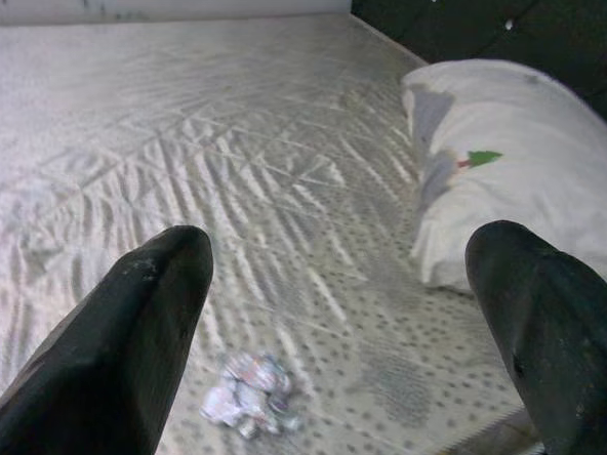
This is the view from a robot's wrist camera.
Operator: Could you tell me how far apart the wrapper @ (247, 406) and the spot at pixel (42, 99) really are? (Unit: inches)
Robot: Around 30.7 inches.
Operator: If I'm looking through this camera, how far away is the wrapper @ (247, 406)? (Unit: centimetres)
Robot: It's 40.3 centimetres away.
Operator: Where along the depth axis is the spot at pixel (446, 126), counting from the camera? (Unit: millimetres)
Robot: 670 millimetres or so.
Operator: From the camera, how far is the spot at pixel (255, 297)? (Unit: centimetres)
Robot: Estimated at 53.0 centimetres.
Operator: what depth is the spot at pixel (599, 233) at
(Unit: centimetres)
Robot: About 48.1 centimetres.
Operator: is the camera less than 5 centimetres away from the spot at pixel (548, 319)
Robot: No
